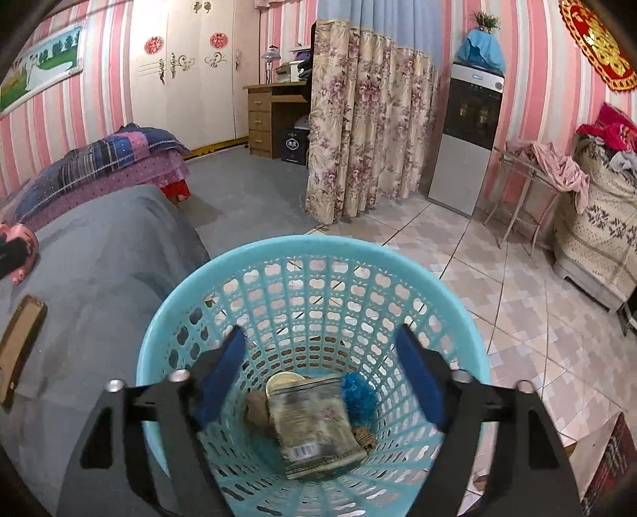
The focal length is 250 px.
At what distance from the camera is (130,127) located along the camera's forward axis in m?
1.565

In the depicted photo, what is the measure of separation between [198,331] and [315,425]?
18.3cm

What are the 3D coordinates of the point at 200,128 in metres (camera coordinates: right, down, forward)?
(-1.311, -1.462, 2.189)

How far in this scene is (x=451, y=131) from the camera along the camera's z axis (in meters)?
1.244

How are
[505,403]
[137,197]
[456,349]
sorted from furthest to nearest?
[137,197]
[456,349]
[505,403]

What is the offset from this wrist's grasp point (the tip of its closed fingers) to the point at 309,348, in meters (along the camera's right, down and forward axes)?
(-0.014, 0.086, 0.197)

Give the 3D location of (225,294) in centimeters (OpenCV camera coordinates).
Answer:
(-8.9, 3.2, 22.0)

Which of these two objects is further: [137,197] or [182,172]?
[182,172]

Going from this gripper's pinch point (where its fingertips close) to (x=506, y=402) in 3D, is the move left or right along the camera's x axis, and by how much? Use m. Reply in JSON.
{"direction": "right", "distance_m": 0.060}

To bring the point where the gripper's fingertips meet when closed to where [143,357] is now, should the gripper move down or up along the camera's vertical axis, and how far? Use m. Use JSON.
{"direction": "down", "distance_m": 0.028}

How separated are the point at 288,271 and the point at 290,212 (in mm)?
1111

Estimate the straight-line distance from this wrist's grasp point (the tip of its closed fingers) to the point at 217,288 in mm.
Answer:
124

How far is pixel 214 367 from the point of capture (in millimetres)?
78

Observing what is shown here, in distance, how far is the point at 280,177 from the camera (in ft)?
5.770

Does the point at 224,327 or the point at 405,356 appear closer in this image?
the point at 405,356

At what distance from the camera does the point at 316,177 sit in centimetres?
100.6

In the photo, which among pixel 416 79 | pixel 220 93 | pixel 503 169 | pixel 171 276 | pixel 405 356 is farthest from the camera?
pixel 220 93

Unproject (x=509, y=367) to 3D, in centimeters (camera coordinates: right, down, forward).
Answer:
(66.2, 37.1, 60.2)

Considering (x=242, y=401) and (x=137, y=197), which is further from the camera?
(x=137, y=197)

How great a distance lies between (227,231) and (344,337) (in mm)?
1019

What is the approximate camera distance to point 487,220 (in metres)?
1.362

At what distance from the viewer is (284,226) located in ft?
3.955

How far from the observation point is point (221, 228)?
1186 mm

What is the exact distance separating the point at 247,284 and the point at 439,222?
1382mm

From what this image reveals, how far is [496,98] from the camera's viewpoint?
928 mm

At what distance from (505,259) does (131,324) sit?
153.4cm

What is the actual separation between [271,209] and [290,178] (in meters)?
0.511
